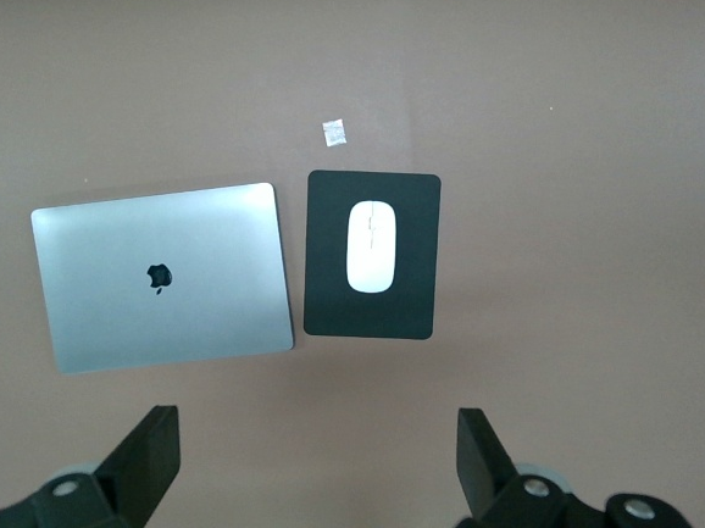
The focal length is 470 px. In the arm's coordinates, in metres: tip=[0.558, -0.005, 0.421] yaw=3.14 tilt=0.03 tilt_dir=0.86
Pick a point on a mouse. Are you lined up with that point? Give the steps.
Mouse: pixel (371, 246)
Going straight down, the gripper lands at: (348, 251)
Error right in the picture: about 0.029 m
Error up in the picture: about 0.005 m
Picture right, in the arm's axes = (cos(yaw), sin(yaw)) = (cos(3.14), sin(3.14)) = (-1.000, 0.002)
Picture up, in the arm's axes = (-sin(yaw), cos(yaw)) = (-0.002, -1.000)
Move = error right * picture right + error up * picture up = 0.029 * (-1.000, 0.002) + 0.005 * (-0.002, -1.000) = (-0.029, -0.005) m
Goal = tip + move = (0.558, -0.005) + (-0.029, -0.005) = (0.529, -0.010) m
Distance to move = sqrt((-0.029)^2 + (-0.005)^2) = 0.029 m
Lined up (within 0.02 m)? 0.029 >= 0.02, so no
